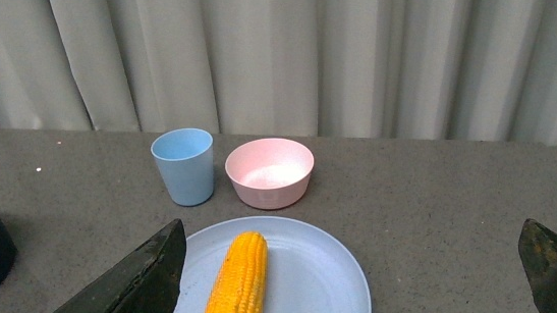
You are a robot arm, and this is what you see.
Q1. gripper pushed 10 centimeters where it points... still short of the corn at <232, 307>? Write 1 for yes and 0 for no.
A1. 1

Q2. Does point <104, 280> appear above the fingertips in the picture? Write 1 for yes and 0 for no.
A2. 0

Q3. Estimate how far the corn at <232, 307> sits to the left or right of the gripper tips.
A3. left: 7.6 centimeters

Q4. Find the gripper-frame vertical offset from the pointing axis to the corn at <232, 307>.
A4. down: 22.9 centimeters

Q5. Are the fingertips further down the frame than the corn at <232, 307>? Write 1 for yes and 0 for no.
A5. 0

